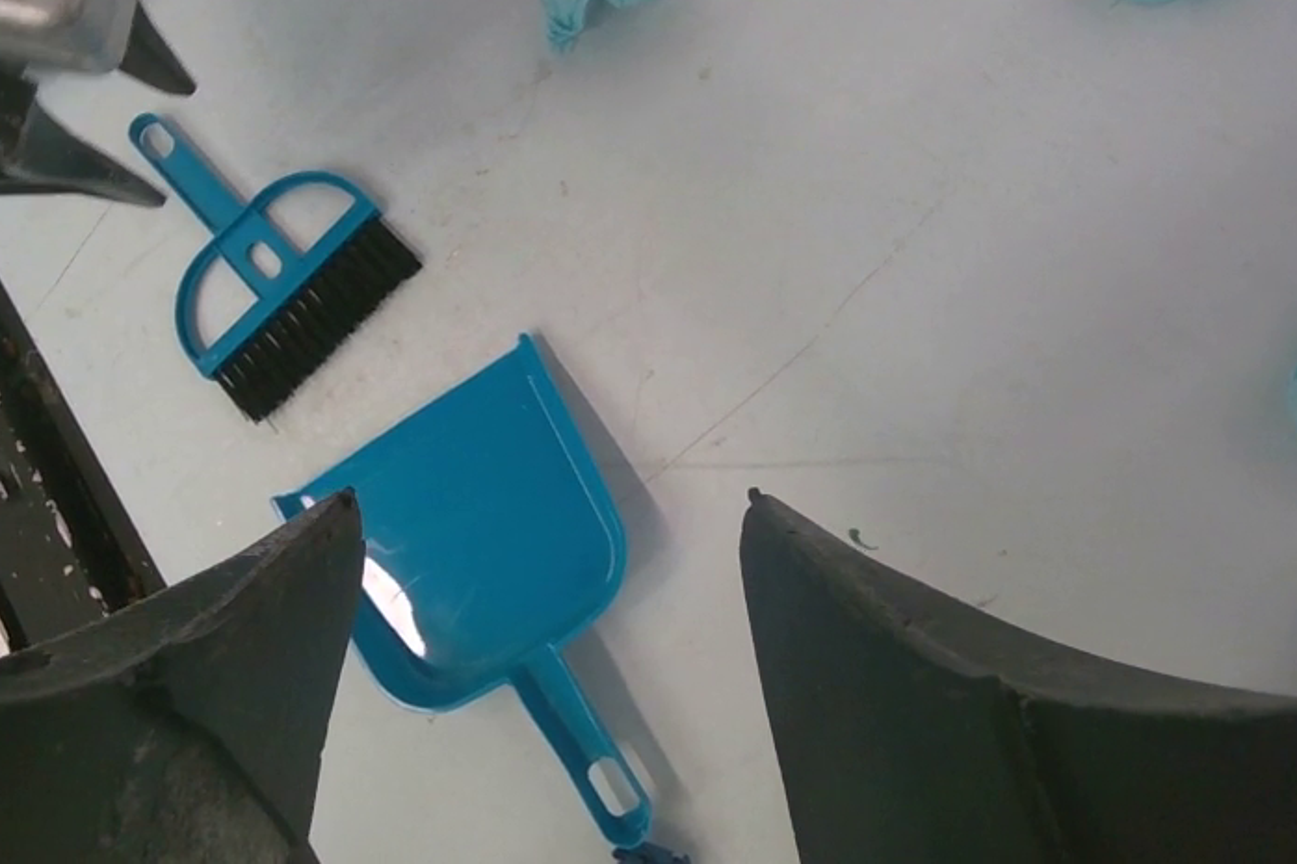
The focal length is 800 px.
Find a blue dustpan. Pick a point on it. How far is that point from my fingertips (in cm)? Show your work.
Where the fingertips would meet: pixel (549, 509), depth ≈ 14.9 cm
Blue dustpan: pixel (495, 528), depth ≈ 32.8 cm
Ahead = object depth - fingertip depth = 32.8 - 14.9 = 17.9 cm
Right of the fingertips ≈ -2.4 cm
Down from the fingertips ≈ 2.8 cm
Straight-line distance = √(ahead² + right² + down²) = √(17.9² + (-2.4)² + 2.8²) = 18.3 cm
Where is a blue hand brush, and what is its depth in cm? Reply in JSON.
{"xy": [329, 287], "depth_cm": 35.3}
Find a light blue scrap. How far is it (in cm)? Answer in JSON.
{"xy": [565, 17], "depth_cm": 33.8}
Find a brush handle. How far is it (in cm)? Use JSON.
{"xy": [236, 222], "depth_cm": 36.6}
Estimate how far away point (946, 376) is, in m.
0.308
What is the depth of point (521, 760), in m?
0.315
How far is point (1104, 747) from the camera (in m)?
0.052
